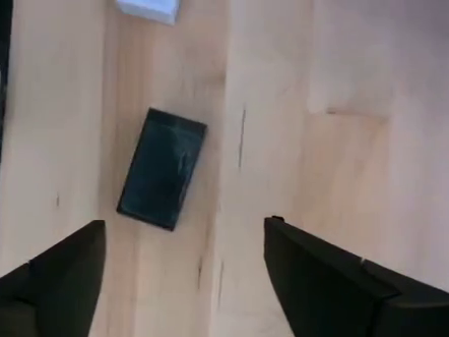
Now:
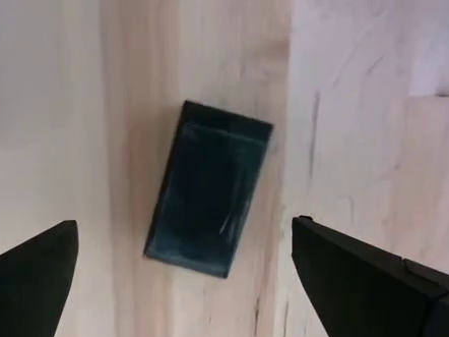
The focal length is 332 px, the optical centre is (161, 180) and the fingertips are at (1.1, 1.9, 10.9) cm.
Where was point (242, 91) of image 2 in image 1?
[194, 103]
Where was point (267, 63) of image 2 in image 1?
[211, 85]
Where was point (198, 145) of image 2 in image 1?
[157, 137]
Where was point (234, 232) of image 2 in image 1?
[179, 197]
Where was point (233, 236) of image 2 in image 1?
[178, 200]
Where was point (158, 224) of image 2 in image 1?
[128, 190]
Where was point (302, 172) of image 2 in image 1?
[234, 165]
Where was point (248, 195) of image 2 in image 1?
[189, 171]
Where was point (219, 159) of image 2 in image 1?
[170, 146]
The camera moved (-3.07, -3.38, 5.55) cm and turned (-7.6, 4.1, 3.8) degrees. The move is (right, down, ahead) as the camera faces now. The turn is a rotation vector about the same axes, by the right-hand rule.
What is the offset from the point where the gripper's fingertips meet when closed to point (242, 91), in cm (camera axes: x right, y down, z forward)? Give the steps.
Match in image 1: (194, 103)
Lens distortion: small
With the camera's turn undone = (194, 103) rotated by (7.6, -4.1, -3.8) degrees = (164, 54)
Shift in x = 164 - 242 = -78 px
Pixels from centre = 164 - 161 = 3 px
Depth = (focal length * move right - pixels from centre * move ahead) / shift = (332 * (-3.07) - 3 * 5.55) / (-78) = (-1019.24 - 16.65) / (-78) = -1035.89 / (-78) = 13.3 cm
Right of the camera = (x - centre x) * depth / focal length = (242 - 161) * 13.3 / 332 = 3.2 cm
Down from the camera = (y - centre y) * depth / focal length = (91 - 180) * 13.3 / 332 = -3.6 cm
Offset = (right, down, depth) - fingertips = (3.2, -3.6, 13.3) - (1.1, 1.9, 10.9) = (2.1, -5.5, 2.4) cm
Would the fingertips close on that exact spot? no
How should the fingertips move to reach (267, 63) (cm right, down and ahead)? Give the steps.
Match in image 1: (211, 85)
Lens distortion: small
With the camera's turn undone = (211, 85) rotated by (7.6, -4.1, -3.8) degrees = (181, 34)
Shift in x = 181 - 267 = -86 px
Pixels from centre = 181 - 161 = 20 px
Depth = (focal length * move right - pixels from centre * move ahead) / shift = (332 * (-3.07) - 20 * 5.55) / (-86) = (-1019.24 - 111) / (-86) = -1130.24 / (-86) = 13.1 cm
Right of the camera = (x - centre x) * depth / focal length = (267 - 161) * 13.1 / 332 = 4.2 cm
Down from the camera = (y - centre y) * depth / focal length = (63 - 180) * 13.1 / 332 = -4.6 cm
Offset = (right, down, depth) - fingertips = (4.2, -4.6, 13.1) - (1.1, 1.9, 10.9) = (3.1, -6.5, 2.2) cm
Would the fingertips close on that exact spot? no
